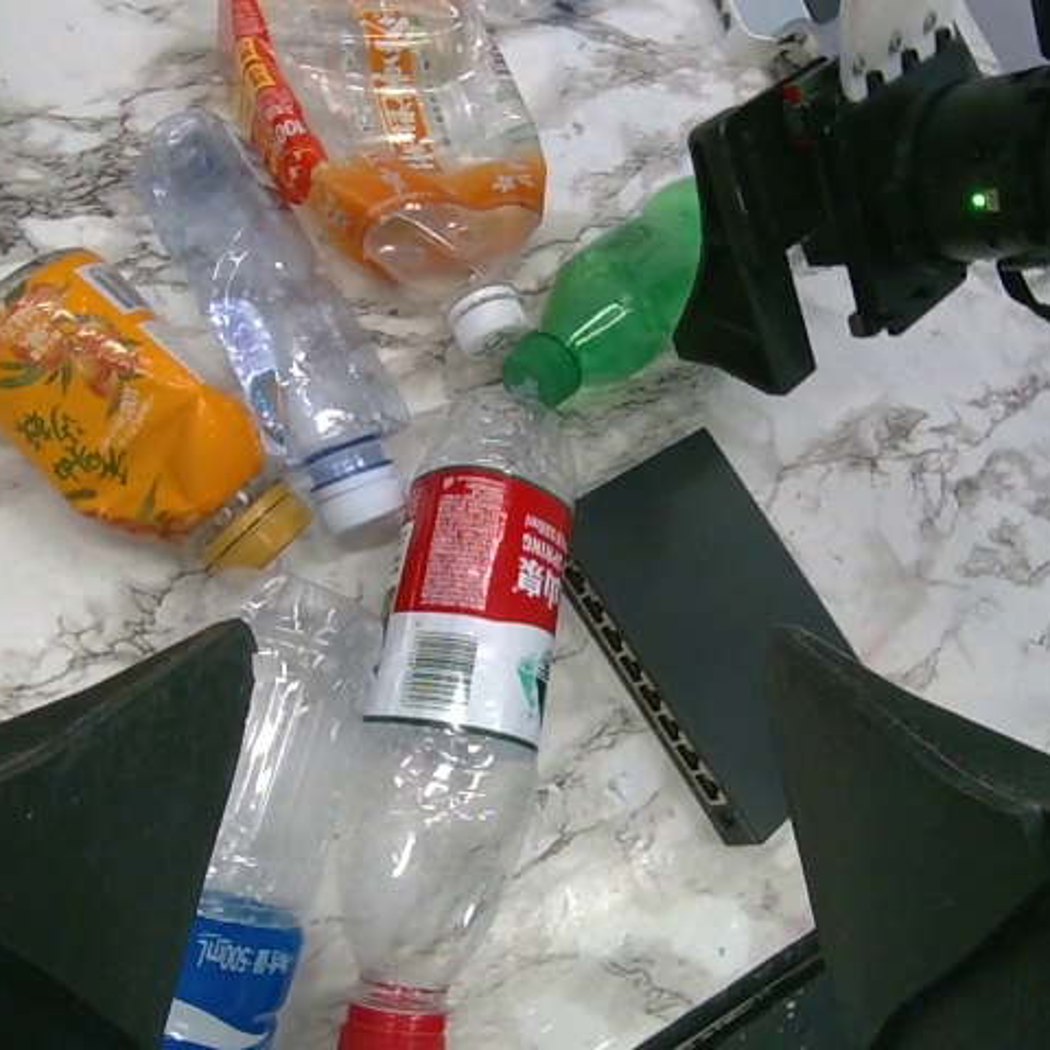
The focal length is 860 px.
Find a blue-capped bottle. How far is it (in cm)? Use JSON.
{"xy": [316, 639], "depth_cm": 28.9}
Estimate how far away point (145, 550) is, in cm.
30.7
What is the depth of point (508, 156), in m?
0.38
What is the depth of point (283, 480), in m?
0.30
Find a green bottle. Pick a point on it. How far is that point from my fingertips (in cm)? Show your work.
Where the fingertips would meet: at (506, 644), depth: about 14.9 cm
Green bottle: at (617, 296), depth: about 37.0 cm
Forward = object depth - fingertip depth = 37.0 - 14.9 = 22.1 cm
Right of the fingertips: about 3.8 cm
Down from the fingertips: about -12.2 cm
Straight-line distance = sqrt(forward^2 + right^2 + down^2) = sqrt(22.1^2 + 3.8^2 + (-12.2)^2) = 25.5 cm
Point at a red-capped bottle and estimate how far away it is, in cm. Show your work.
Pixel: (438, 803)
Edges: (366, 709), (536, 743)
Span in the image = sqrt((536 - 366)^2 + (743 - 709)^2) = 173 px
Real span: about 5.7 cm
Depth = focal length * real span / span in the image = 860 * 5.7 / 173 = 28.3 cm
